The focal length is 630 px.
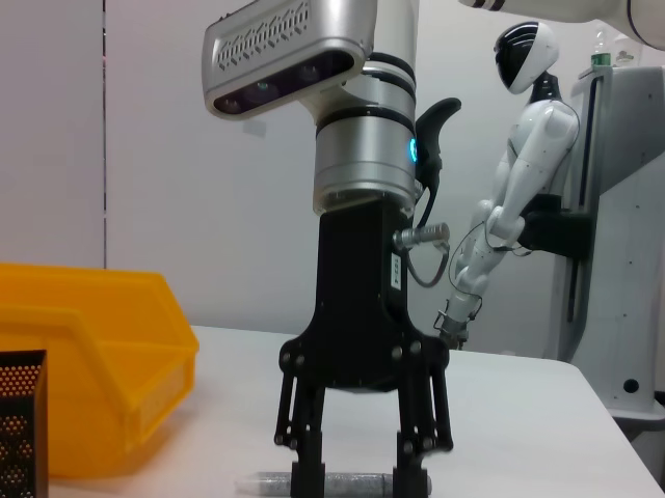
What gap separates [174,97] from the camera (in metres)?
0.817

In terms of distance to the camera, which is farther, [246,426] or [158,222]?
[158,222]

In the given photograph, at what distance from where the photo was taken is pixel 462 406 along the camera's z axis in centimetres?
59.1

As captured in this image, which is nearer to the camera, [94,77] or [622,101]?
[94,77]

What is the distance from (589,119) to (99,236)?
1502 millimetres

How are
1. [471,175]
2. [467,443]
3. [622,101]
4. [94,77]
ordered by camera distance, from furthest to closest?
[471,175], [622,101], [94,77], [467,443]

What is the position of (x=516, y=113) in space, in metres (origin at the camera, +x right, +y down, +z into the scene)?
(0.730, -0.528, 2.434)

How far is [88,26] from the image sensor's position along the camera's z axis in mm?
807

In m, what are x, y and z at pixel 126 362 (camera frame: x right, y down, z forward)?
(-0.165, 0.092, 0.528)

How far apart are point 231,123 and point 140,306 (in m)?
0.356

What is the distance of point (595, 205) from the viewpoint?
1.832 metres

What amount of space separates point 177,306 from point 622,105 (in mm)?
1631

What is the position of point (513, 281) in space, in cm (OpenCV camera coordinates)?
(72.6, 11.7, 245.1)

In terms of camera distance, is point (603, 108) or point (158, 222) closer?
point (158, 222)

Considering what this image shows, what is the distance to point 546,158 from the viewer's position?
1.764 m

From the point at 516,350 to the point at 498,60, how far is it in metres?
1.126

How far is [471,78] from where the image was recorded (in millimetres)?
2419

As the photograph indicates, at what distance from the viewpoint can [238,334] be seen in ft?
2.591

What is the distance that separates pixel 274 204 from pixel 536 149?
116.3 cm

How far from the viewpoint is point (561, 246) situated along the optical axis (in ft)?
6.145

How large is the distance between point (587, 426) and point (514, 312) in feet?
6.468

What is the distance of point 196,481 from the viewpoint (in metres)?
0.433

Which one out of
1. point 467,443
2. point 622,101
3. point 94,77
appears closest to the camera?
point 467,443
